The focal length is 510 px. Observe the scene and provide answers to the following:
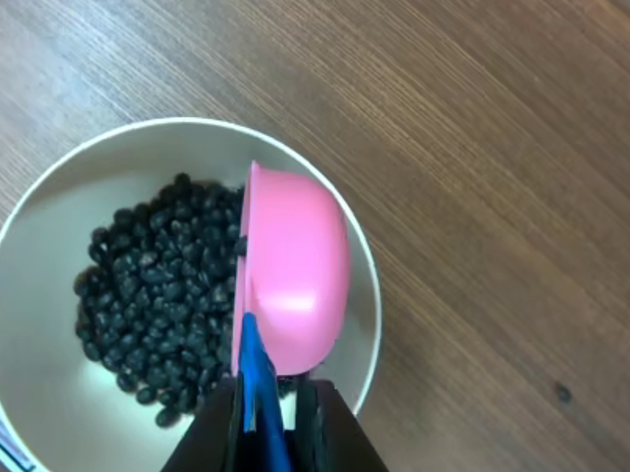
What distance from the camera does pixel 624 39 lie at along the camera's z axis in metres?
0.35

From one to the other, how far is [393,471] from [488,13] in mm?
300

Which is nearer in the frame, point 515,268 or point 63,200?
point 63,200

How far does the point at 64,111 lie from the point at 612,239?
0.36m

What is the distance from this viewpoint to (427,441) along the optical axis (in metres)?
0.31

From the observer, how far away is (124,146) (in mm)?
223

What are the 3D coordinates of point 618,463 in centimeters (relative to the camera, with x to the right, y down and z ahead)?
(18.3, 13.8, 32.3)

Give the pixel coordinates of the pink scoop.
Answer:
(293, 266)

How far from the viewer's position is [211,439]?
0.07 metres

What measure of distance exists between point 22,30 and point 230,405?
1.104ft

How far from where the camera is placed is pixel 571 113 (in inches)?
13.39

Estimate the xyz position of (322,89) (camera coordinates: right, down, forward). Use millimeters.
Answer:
(4, -95, 328)

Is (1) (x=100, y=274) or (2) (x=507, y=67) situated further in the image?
(2) (x=507, y=67)

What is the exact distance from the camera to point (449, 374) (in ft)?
1.05

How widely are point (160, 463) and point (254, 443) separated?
0.18 metres

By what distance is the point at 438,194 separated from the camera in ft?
1.08

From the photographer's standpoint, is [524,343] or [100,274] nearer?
[100,274]

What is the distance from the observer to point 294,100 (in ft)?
1.07
